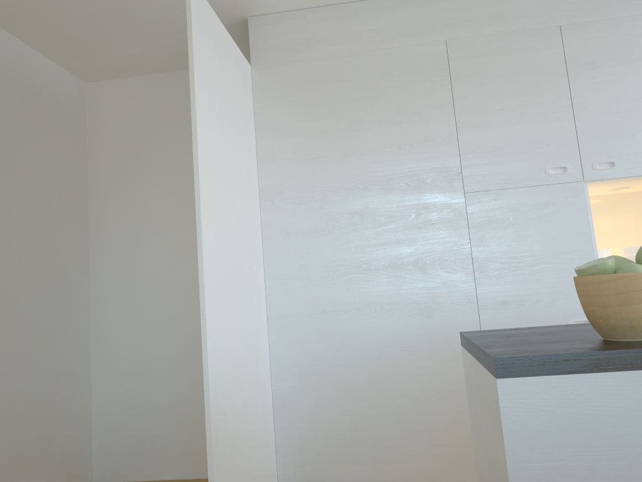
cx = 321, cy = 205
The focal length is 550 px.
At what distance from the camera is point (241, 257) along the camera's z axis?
259 cm

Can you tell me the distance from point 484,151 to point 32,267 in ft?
8.57

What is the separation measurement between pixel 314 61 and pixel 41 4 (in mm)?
1471

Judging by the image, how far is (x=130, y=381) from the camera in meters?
3.64

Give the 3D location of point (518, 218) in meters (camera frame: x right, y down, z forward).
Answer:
(1.02, 0.07, 2.86)

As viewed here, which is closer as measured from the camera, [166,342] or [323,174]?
[323,174]

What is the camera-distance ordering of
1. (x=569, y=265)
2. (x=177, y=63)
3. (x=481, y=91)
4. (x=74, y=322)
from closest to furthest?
(x=569, y=265) → (x=481, y=91) → (x=74, y=322) → (x=177, y=63)

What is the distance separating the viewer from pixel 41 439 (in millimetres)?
3116

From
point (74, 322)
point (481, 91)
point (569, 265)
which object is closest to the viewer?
point (569, 265)

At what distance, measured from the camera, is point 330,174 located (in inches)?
119

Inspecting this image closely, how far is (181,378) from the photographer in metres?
3.59

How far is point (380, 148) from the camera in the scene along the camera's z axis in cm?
301

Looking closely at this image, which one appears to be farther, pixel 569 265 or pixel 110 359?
pixel 110 359

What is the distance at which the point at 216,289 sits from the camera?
7.15 feet

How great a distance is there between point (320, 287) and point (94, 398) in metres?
1.84

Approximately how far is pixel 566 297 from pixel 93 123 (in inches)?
127

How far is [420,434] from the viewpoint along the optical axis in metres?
2.78

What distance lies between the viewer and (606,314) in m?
1.17

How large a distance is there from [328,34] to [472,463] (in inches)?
93.6

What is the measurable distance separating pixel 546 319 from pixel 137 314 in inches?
99.4

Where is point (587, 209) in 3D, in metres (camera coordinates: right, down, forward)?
(1.35, 0.02, 2.82)

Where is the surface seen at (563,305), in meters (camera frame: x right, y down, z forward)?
(1.21, 0.50, 2.77)

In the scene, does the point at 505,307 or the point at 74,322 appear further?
the point at 74,322
